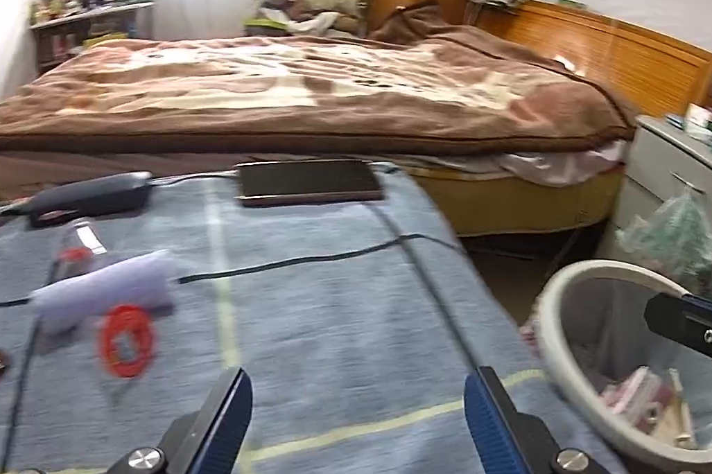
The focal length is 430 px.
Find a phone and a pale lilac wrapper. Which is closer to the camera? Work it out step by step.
Phone: at (308, 182), depth: about 44.7 cm
Pale lilac wrapper: at (106, 292), depth: about 26.2 cm
Comparison: 26.2 < 44.7
Answer: pale lilac wrapper
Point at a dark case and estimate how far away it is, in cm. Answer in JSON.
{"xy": [88, 202], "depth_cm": 36.4}
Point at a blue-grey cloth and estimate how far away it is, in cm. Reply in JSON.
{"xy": [335, 315], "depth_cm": 29.9}
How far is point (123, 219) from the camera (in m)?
0.37
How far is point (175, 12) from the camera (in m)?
2.22
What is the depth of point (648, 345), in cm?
38.7
